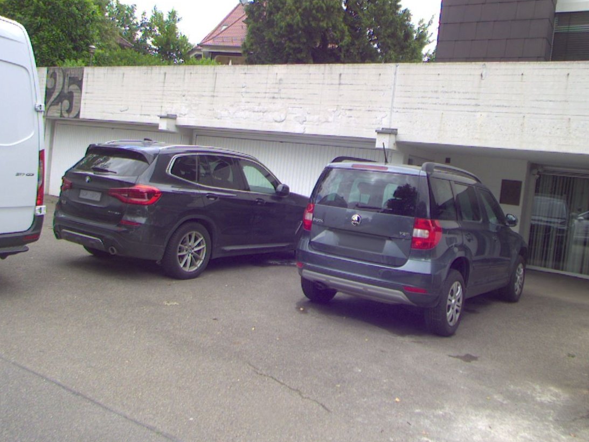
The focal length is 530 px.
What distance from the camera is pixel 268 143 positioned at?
1145 cm

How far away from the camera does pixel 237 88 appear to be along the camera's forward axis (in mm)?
11098

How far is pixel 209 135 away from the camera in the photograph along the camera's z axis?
1232 cm

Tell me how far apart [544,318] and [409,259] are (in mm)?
2695

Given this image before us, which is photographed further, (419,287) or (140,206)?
(140,206)

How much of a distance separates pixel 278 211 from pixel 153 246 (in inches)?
94.1

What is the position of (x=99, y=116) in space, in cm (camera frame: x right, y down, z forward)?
(-492, -256, 1353)

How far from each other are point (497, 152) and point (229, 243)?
15.9 feet

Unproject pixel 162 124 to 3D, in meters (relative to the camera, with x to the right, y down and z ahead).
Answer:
(-2.96, -2.08, 11.99)

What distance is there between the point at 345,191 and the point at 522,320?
269cm

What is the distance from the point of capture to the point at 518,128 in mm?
8111

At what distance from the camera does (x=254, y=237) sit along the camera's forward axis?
304 inches

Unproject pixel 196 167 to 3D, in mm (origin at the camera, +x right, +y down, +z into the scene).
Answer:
(-1250, -657, 6870)

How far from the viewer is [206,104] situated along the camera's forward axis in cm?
1159

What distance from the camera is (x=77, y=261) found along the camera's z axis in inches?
284

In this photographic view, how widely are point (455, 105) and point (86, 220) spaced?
587cm

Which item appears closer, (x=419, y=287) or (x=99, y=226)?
(x=419, y=287)

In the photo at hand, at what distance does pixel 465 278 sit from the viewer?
18.6 feet

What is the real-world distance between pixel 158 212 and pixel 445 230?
3.28m

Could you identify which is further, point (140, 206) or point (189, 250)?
point (189, 250)

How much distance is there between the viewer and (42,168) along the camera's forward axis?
5.60 meters

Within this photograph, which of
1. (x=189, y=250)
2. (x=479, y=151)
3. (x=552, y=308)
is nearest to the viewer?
(x=189, y=250)

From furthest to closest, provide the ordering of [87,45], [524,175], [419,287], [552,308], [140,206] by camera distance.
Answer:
[87,45], [524,175], [552,308], [140,206], [419,287]
